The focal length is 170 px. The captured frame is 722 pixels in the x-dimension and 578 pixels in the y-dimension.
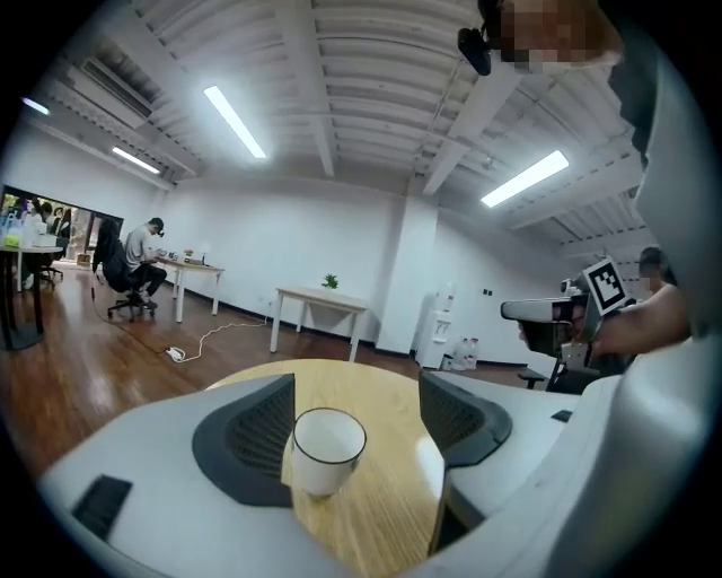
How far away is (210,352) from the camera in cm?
135.9

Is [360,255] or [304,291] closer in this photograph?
[304,291]

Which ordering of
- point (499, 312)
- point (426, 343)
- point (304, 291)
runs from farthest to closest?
point (499, 312), point (426, 343), point (304, 291)

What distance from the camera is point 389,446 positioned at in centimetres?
24.9

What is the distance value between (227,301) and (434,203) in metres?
4.149

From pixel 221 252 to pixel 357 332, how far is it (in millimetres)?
3037

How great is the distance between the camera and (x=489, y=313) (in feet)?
9.184

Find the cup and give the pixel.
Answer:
[326,449]

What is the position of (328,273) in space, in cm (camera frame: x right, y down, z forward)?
(-51.5, -26.2, 279.5)

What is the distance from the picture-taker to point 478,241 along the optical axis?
2.758m

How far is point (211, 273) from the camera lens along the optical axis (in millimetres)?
2787

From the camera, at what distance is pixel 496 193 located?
5.157ft

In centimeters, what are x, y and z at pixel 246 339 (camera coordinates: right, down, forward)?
(-146.4, 64.1, 193.8)

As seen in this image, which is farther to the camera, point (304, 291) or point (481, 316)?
point (481, 316)

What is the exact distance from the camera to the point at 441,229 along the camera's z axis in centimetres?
274.7

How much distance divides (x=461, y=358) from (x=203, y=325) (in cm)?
390.7

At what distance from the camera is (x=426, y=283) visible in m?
2.789

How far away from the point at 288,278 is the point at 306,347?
122.9 cm
